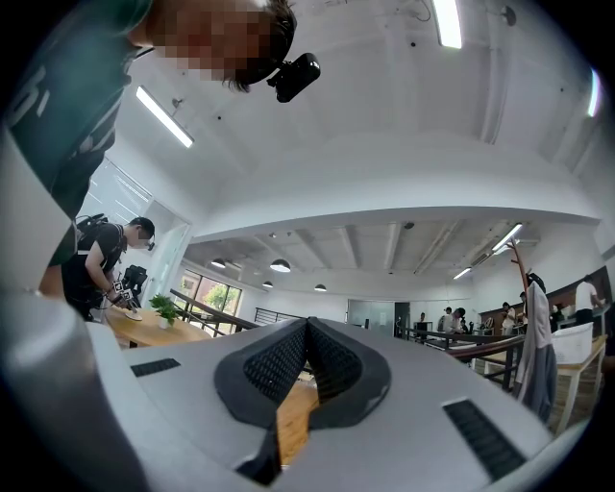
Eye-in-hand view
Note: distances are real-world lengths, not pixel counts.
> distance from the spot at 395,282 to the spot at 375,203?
5.75 metres
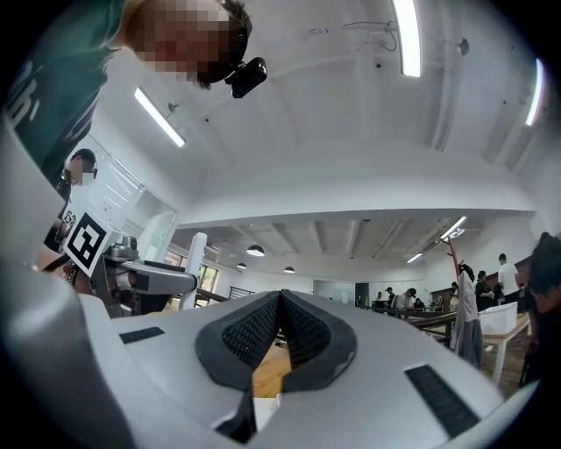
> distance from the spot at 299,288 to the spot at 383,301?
3.91 metres
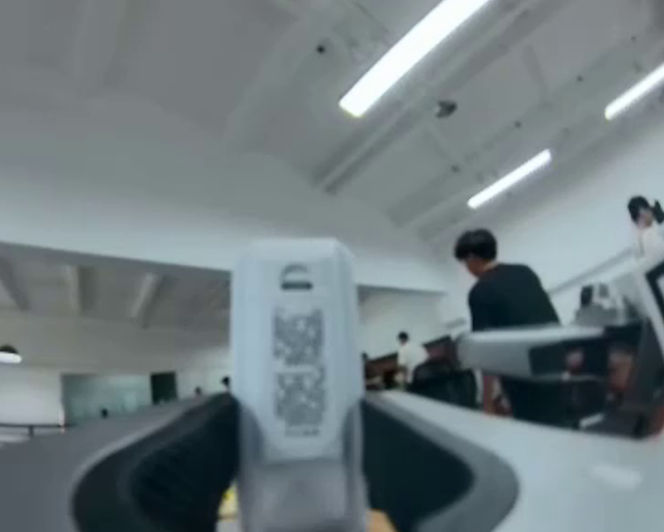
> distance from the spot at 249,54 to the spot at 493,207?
4.68 metres
